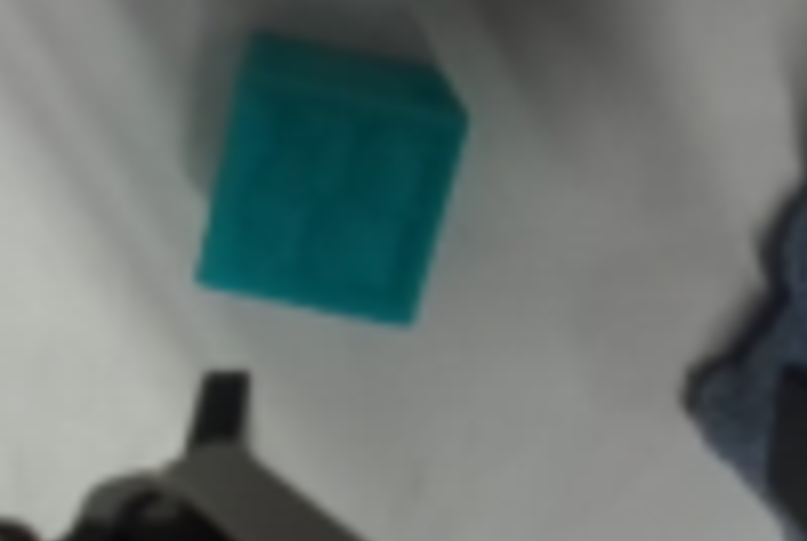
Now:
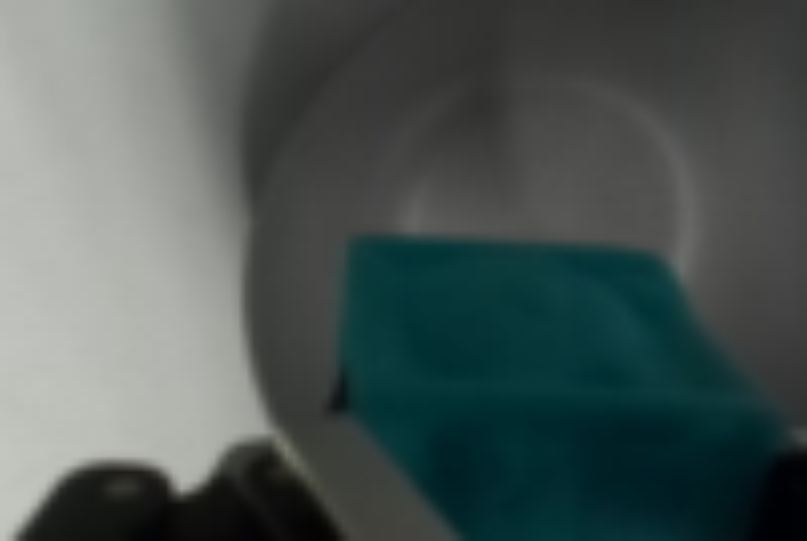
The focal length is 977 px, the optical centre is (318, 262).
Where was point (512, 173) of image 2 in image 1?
out of view
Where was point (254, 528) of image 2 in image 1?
on the gripper
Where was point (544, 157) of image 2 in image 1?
out of view
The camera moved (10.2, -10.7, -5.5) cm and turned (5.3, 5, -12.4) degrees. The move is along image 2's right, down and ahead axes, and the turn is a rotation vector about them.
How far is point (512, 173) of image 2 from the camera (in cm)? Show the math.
Match in image 1: out of view, so can't triangulate
Estimated depth ≈ 28.5 cm
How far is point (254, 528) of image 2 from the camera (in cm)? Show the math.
Match in image 1: it moves with the camera, so can't triangulate
Estimated depth ≈ 10.8 cm
